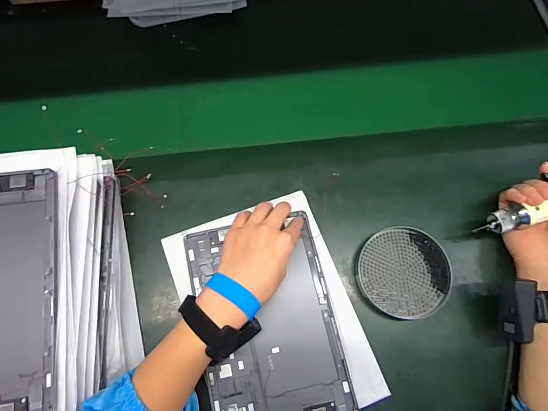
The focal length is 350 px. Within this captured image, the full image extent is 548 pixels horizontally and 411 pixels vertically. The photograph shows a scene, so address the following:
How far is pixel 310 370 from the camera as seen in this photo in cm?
41.2

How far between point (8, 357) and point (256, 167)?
0.348 meters

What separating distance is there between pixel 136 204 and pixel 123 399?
240mm

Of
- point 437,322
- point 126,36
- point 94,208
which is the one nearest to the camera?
point 94,208

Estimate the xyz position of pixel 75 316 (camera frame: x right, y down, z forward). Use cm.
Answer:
(-21.0, 11.7, 34.7)

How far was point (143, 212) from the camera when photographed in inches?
18.07

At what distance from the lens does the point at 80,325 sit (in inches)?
13.80

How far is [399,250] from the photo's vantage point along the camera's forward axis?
0.459 m

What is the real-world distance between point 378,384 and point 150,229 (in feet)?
1.130

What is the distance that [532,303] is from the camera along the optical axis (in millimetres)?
394

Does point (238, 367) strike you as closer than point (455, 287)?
Yes

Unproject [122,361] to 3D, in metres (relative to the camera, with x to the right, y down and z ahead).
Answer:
(-0.179, 0.185, 0.390)

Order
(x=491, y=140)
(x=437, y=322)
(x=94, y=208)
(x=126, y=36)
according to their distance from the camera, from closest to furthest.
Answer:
(x=94, y=208)
(x=437, y=322)
(x=491, y=140)
(x=126, y=36)

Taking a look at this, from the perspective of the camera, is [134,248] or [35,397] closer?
[35,397]

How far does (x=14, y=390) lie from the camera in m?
0.310

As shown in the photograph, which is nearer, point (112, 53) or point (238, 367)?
point (238, 367)

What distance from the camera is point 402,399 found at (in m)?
0.408

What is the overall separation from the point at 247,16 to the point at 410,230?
46.1 centimetres

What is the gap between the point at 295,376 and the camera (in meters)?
0.409

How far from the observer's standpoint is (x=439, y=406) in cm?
40.5

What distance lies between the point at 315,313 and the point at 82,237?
29.0 cm

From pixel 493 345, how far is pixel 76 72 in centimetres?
75.3

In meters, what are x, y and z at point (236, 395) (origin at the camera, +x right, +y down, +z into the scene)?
(-0.045, 0.225, 0.397)
